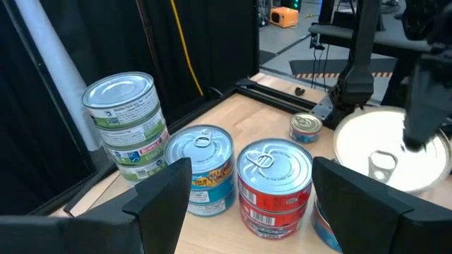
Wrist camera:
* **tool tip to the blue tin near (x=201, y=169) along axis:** 13 centimeters
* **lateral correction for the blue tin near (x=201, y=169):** left
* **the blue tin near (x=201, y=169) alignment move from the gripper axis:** left: 4 centimeters / down: 8 centimeters
